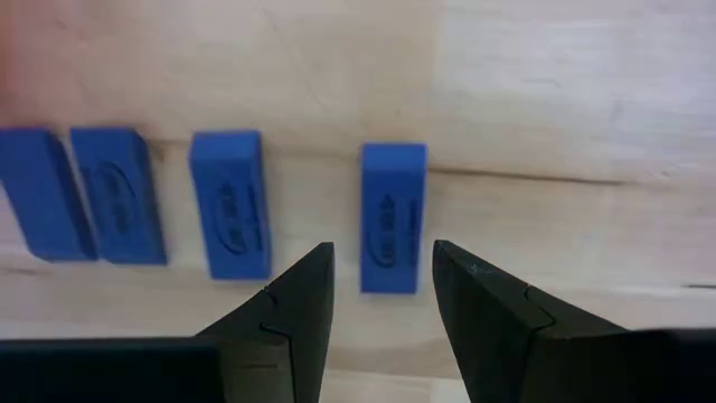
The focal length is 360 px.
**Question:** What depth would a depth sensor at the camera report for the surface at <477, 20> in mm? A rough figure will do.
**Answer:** 98 mm.

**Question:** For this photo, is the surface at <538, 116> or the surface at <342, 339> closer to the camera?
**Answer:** The surface at <538, 116>.

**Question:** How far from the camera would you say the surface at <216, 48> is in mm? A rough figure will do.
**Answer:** 105 mm.

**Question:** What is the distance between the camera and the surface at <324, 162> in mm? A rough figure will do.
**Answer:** 116 mm.

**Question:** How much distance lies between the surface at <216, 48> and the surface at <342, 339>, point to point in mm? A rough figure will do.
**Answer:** 110 mm.

